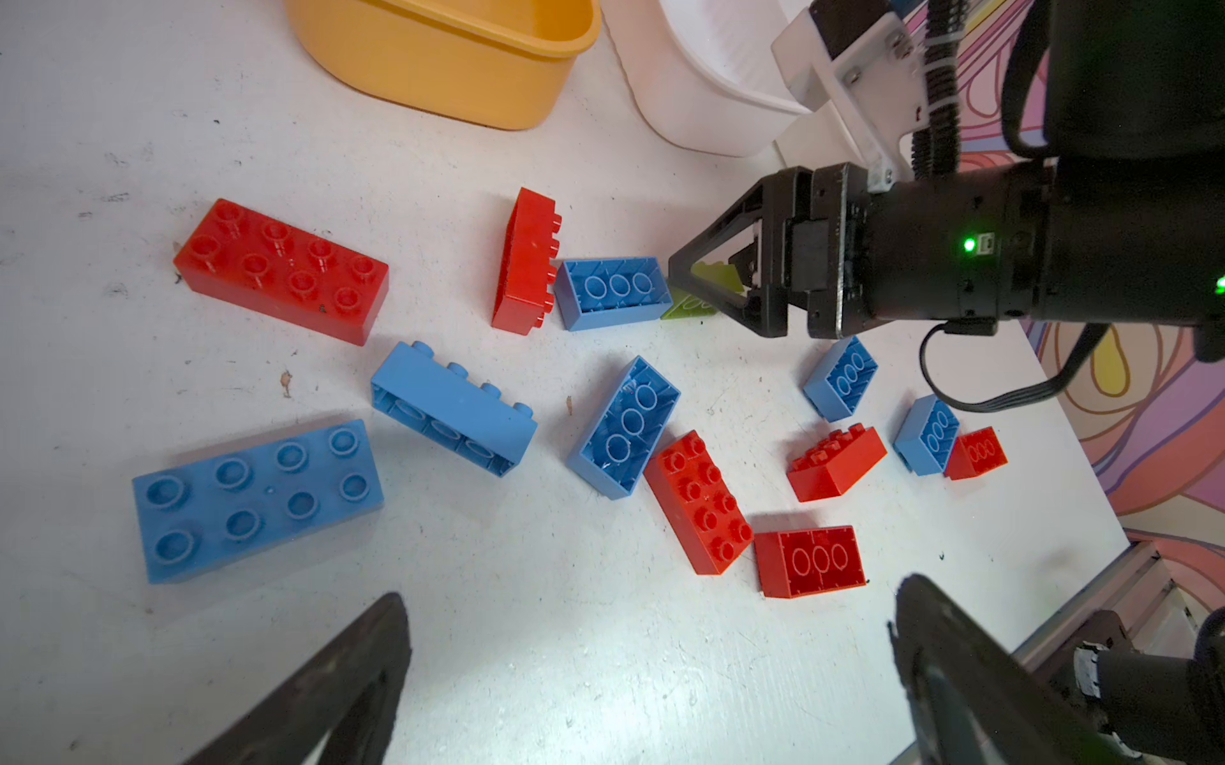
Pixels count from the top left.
1. Sorting by position in the frame with the highest in the image listed first, which of the red lego located at (x=249, y=261) or the blue brick located at (x=219, y=508) comes first?
the red lego
2. Would a small pan to the left move the red lego located at (x=249, y=261) closer to the edge of the picture?
no
3. Does moving the red lego located at (x=249, y=261) to the image centre require increasing its x-coordinate?
yes
4. If a robot asked for the item further right, in the camera's view, chose wrongly, which did it take, the blue brick located at (x=219, y=508) or the blue lego located at (x=610, y=455)?
the blue brick
5. When shrinking the frame from the right edge only, which survives the crop longest, the blue lego located at (x=610, y=455) or the blue brick located at (x=219, y=508)?
the blue brick
6. In OpenGL-style texture coordinates with v = 0 at the bottom of the image, which has the greater v, the red lego located at (x=249, y=261) or the blue lego located at (x=610, y=455)?
the red lego
